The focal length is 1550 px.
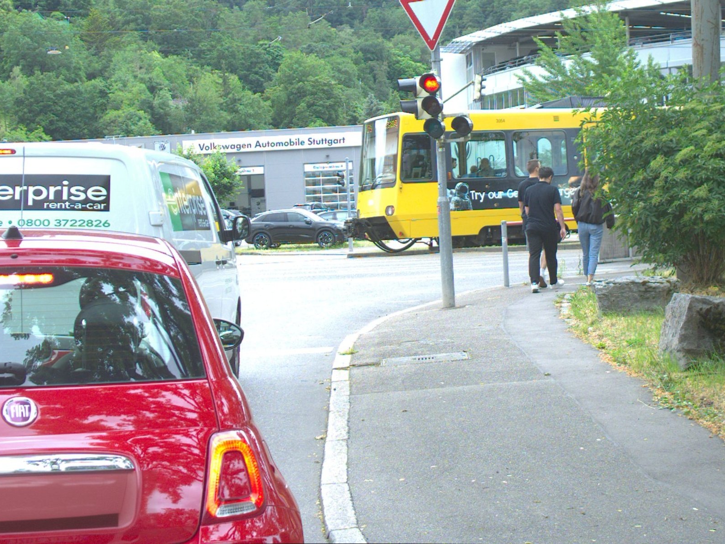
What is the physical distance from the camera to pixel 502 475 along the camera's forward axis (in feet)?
27.8

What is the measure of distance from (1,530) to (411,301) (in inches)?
728

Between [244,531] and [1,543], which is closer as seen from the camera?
[1,543]

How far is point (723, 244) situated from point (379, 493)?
11.5 metres

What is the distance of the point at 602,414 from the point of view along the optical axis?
33.7ft

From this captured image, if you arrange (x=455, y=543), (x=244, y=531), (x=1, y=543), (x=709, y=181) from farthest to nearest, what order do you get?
(x=709, y=181) > (x=455, y=543) > (x=244, y=531) > (x=1, y=543)

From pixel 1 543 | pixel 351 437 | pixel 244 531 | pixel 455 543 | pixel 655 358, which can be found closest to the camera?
pixel 1 543

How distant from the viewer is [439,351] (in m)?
14.3

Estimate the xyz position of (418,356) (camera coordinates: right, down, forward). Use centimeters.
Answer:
(50, 75, 1402)

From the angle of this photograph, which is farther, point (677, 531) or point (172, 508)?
point (677, 531)

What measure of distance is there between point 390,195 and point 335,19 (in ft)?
14.0

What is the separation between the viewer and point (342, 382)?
1350 cm

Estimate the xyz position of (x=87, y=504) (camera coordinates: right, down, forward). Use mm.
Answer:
(-725, 609, 4090)

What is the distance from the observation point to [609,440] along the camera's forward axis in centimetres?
931

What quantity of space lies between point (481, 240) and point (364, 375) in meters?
24.3

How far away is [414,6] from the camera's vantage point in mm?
19925

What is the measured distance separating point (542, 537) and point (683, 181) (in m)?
11.5

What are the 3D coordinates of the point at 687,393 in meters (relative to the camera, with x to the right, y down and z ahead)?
(2.22, 0.82, 10.63)

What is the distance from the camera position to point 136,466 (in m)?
4.17

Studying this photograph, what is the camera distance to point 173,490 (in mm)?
4179

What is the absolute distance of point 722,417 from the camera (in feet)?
31.6

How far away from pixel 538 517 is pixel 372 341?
873 cm
